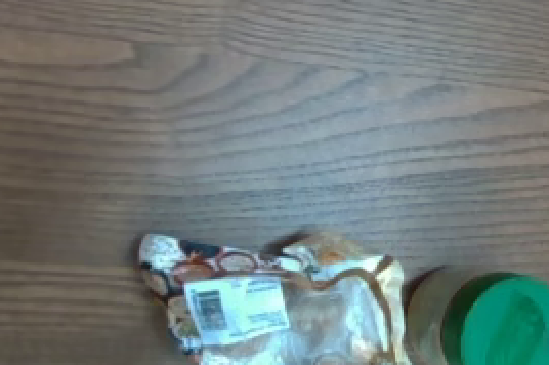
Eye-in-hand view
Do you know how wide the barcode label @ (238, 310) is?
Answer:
4.8 cm
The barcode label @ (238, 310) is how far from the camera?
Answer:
34.7 cm
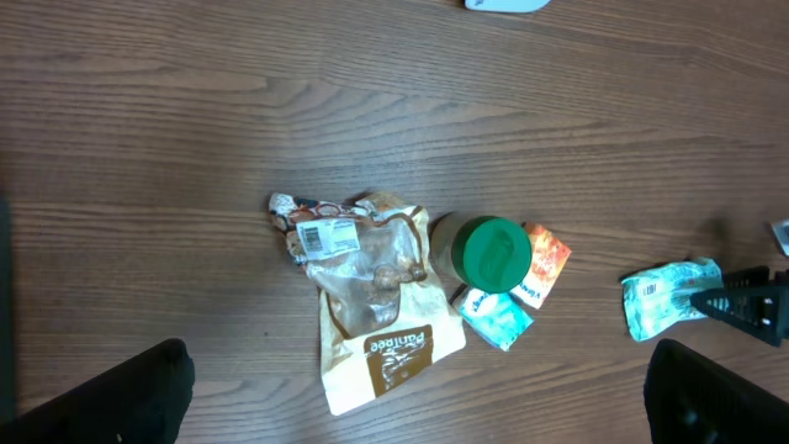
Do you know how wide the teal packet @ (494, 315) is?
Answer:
4.9 cm
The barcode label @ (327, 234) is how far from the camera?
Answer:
34.6 cm
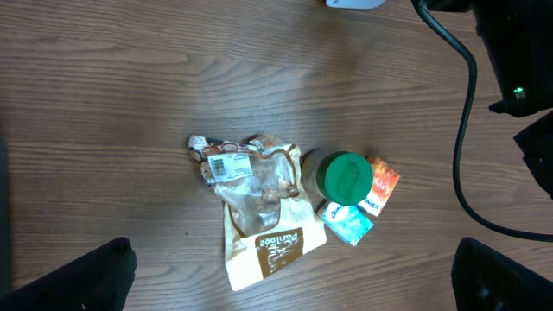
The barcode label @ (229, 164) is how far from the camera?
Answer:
34.6 cm
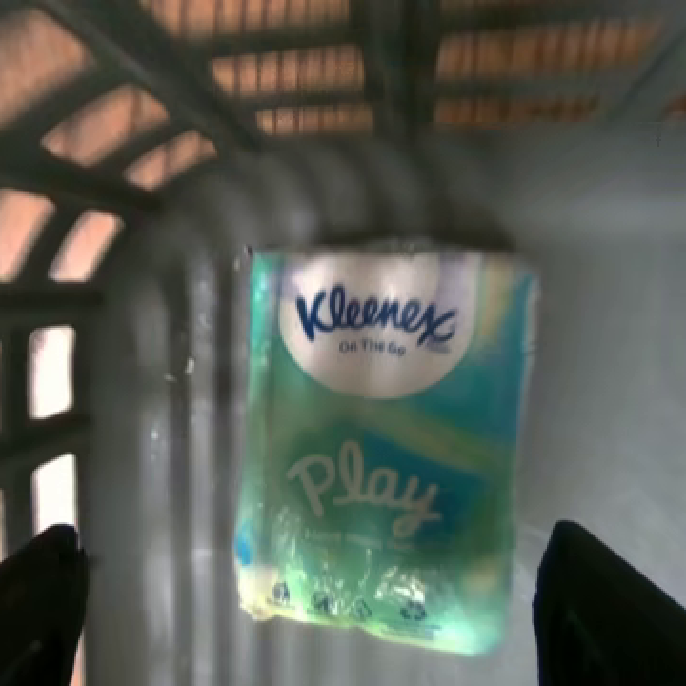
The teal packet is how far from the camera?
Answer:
11.2 cm
